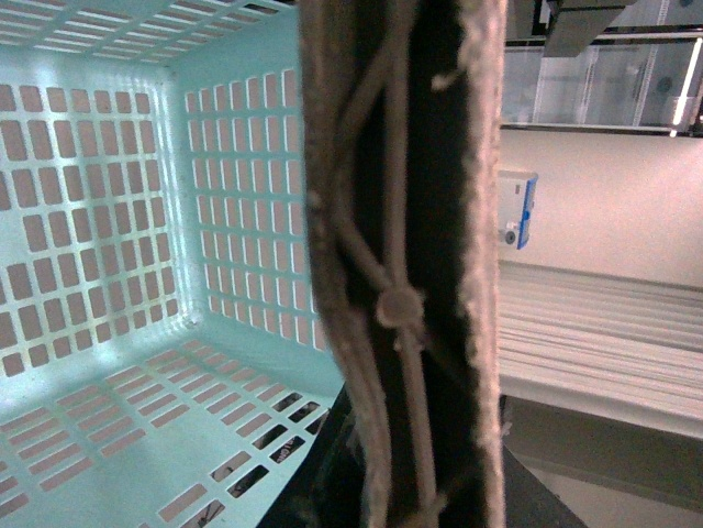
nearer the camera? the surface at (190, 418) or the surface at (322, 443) the surface at (322, 443)
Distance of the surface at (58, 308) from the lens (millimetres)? 288 mm
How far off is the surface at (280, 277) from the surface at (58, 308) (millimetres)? 147 mm
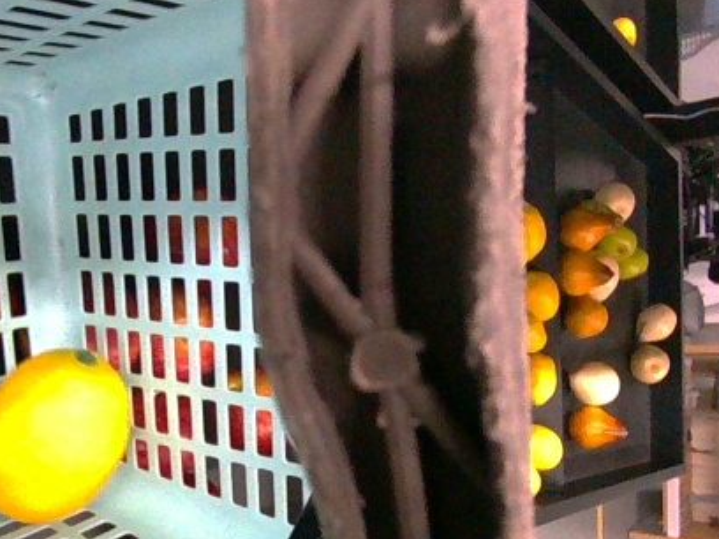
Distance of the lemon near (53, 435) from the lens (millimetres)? 290 mm
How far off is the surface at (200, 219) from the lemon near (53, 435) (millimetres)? 113 mm
